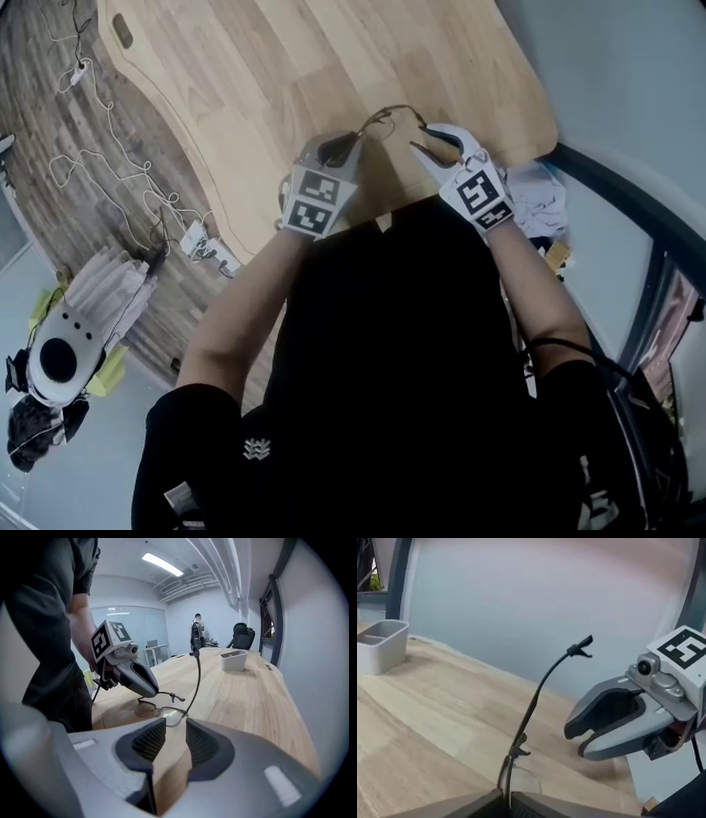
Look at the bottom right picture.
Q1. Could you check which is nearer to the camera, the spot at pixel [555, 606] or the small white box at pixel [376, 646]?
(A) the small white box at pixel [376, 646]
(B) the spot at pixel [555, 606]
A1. A

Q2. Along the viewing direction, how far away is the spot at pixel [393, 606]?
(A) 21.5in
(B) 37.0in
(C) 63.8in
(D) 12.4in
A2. B

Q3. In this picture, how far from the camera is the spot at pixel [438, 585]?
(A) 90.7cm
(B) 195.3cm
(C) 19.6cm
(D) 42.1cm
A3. A

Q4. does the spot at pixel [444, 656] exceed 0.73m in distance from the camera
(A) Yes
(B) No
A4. B

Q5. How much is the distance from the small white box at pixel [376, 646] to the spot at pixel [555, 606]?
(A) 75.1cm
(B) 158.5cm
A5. A

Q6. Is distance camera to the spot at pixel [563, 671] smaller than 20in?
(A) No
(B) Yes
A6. A

